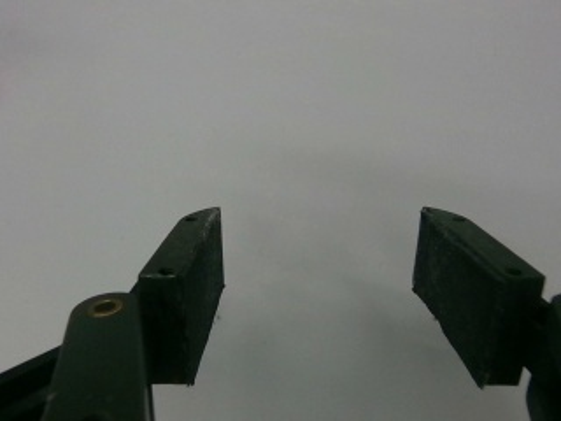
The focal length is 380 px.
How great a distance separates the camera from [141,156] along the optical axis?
161 millimetres

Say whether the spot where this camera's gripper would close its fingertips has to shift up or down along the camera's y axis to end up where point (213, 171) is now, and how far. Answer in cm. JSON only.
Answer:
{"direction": "up", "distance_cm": 2.2}

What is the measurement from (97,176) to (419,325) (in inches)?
5.23

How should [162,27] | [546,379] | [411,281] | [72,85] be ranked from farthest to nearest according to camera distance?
[162,27], [72,85], [411,281], [546,379]

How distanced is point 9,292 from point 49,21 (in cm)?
18.4

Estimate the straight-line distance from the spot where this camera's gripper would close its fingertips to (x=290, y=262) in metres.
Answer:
0.021

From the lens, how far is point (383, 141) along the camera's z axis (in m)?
0.160

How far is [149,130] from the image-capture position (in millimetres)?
170

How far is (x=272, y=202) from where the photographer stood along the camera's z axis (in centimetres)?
14.4

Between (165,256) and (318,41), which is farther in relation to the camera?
(318,41)

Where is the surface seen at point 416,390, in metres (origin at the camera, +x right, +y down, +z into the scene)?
(0.037, 0.049, 0.103)

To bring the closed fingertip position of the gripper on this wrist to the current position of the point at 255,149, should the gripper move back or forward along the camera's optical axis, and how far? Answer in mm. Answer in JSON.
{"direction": "forward", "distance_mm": 48}

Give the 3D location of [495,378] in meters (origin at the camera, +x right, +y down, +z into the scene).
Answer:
(0.040, 0.031, 0.070)

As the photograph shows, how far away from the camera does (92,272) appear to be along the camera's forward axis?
0.129m

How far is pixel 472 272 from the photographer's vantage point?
73 mm

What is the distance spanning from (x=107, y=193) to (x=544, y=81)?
205 mm

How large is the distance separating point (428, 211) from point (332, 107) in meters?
0.095

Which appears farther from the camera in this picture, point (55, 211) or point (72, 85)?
point (72, 85)

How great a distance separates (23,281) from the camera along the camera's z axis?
0.422 ft

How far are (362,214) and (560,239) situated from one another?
0.068 metres

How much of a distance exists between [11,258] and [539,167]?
200 mm

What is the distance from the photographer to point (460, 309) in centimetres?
7.8

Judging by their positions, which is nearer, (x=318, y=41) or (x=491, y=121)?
(x=491, y=121)

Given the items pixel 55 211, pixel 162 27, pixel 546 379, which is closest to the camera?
pixel 546 379

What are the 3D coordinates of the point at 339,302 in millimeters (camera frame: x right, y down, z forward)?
(18, 29, 119)

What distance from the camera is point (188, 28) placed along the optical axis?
8.71 inches

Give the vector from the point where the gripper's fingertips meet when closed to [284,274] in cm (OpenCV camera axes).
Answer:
(-0.9, 1.5, 1.4)
